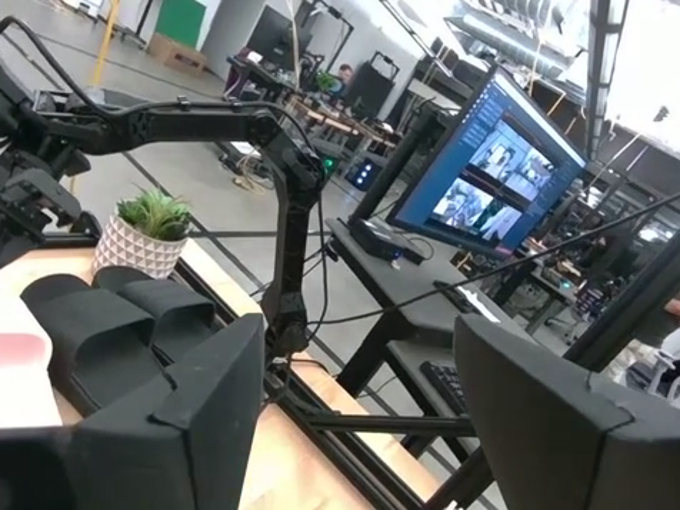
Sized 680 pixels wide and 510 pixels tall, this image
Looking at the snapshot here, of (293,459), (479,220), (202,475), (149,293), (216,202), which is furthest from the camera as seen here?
(216,202)

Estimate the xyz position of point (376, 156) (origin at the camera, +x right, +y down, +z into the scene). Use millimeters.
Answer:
(428, -1179, 5562)

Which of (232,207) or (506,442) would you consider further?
(232,207)

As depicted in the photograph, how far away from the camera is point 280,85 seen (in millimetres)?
4452

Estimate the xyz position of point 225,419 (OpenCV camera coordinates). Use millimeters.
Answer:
(-19, 26, 73)

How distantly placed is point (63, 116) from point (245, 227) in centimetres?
306.6

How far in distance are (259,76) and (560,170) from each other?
365.3 cm

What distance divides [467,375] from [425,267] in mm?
1354

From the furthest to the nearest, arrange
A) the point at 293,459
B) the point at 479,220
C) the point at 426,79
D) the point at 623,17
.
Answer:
the point at 426,79 → the point at 623,17 → the point at 479,220 → the point at 293,459

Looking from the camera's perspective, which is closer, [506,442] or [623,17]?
[506,442]

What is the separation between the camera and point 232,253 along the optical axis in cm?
304.0

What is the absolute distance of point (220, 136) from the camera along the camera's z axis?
1.802 feet

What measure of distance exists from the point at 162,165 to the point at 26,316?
11.637ft

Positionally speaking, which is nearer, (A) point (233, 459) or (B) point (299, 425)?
(A) point (233, 459)

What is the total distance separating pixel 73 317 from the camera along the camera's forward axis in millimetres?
400

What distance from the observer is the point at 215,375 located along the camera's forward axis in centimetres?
7.3

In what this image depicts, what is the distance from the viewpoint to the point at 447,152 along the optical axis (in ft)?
3.561

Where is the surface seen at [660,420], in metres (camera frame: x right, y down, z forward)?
(0.042, 0.022, 0.061)

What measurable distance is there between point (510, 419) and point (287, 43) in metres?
4.840

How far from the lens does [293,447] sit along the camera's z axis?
709 millimetres

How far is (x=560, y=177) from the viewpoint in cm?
146.1

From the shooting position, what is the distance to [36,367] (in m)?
0.378

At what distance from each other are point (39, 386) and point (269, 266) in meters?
2.824
